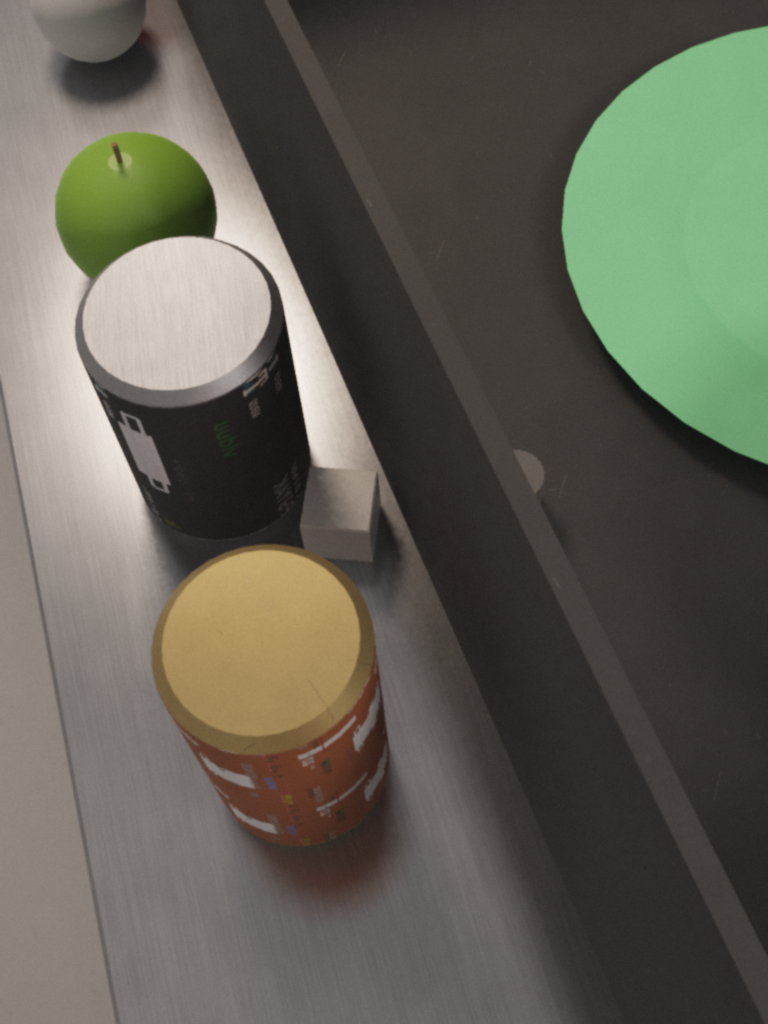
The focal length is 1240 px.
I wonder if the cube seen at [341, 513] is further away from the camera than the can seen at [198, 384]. Yes
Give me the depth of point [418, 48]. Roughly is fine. The depth is 64 cm.
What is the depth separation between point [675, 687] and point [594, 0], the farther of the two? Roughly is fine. Just about 18 cm.
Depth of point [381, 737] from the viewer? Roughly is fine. Close to 42 cm.
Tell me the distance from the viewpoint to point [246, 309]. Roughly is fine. 43 cm from the camera.
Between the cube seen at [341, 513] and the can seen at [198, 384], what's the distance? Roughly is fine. Roughly 9 cm.
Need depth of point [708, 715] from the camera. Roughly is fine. About 47 cm.
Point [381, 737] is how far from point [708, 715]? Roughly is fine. roughly 13 cm
